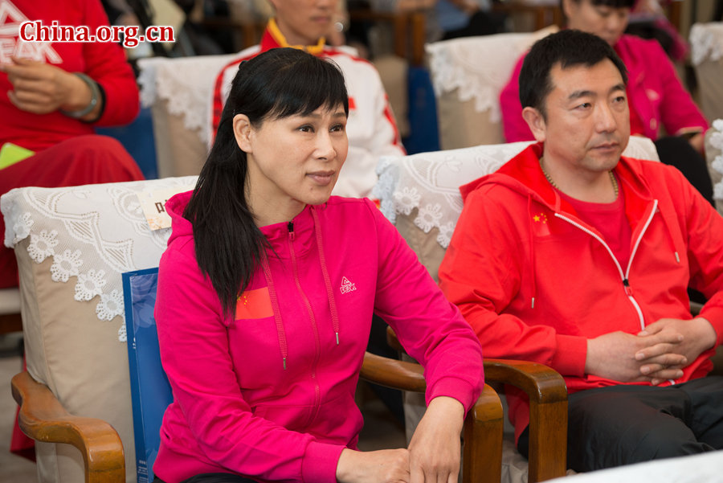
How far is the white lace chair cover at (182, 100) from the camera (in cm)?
382.0
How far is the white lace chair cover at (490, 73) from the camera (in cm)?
408.8
